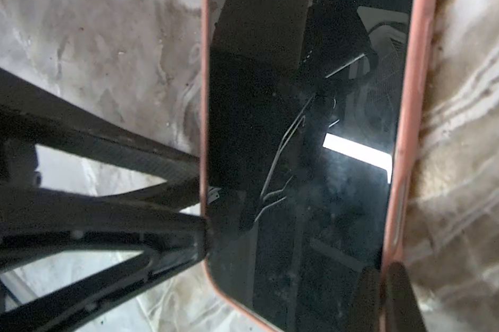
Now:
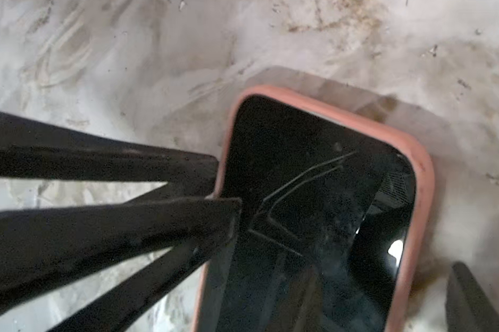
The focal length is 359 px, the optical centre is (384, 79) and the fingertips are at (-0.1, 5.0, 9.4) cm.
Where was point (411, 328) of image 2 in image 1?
[441, 50]
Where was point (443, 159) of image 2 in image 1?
out of view
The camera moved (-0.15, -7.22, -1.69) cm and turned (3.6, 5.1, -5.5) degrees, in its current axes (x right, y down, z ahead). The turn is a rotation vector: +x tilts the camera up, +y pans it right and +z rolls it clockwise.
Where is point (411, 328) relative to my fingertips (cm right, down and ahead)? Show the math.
Match in image 1: (441, 50)
Lens distortion: small
With the camera's turn undone = (441, 50) rotated by (-3.6, -5.1, 5.5) degrees = (410, 77)
Disparity in y = 77 - 328 = -251 px
Pixels from centre = 77 - 79 = -2 px
Depth = (focal length · move down - pixels from centre · move ahead) / disparity = (359 · (-7.22) - (-2) · (-1.69)) / (-251) = (-2591.98 - 3.38) / (-251) = -2595.36 / (-251) = 10.3 cm
Right of the camera ≈ 0.8 cm
Down from the camera ≈ 6.7 cm
From the fingertips = (right, down, depth) - fingertips = (0.8, 6.7, 10.3) - (-0.1, 5.0, 9.4) = (0.9, 1.7, 0.9) cm
Between the fingers? no
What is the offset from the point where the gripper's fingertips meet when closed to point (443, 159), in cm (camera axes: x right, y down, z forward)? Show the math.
Match in image 1: out of view, so can't triangulate
Depth by eye ≈ 10.6 cm
Right of the camera ≈ 1.7 cm
Down from the camera ≈ 2.2 cm
From the fingertips = (right, down, depth) - fingertips = (1.7, 2.2, 10.6) - (-0.1, 5.0, 9.4) = (1.8, -2.8, 1.2) cm
Between the fingers? no
